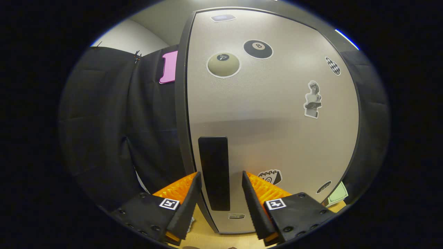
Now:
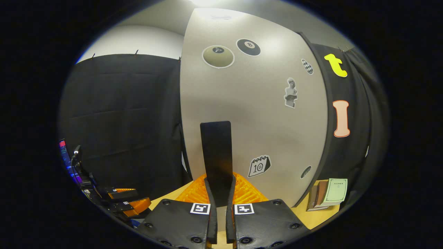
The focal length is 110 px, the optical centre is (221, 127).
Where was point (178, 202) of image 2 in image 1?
on the gripper
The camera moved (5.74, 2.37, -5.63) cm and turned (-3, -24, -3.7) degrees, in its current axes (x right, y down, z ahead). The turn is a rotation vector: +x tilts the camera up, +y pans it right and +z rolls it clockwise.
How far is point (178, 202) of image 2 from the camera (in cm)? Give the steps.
In image 1: it moves with the camera, so can't triangulate
Depth ≈ 6.1 cm
